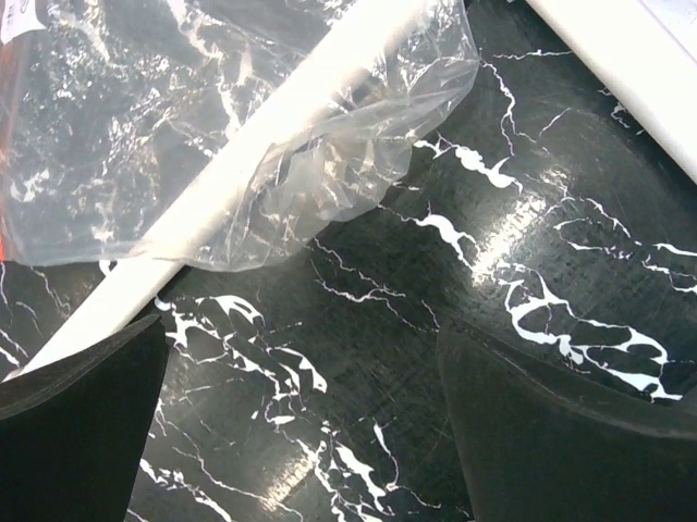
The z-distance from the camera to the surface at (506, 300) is 23.7 cm.
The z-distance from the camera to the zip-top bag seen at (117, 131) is 24.4 cm.
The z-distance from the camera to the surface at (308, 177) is 23.6 cm.
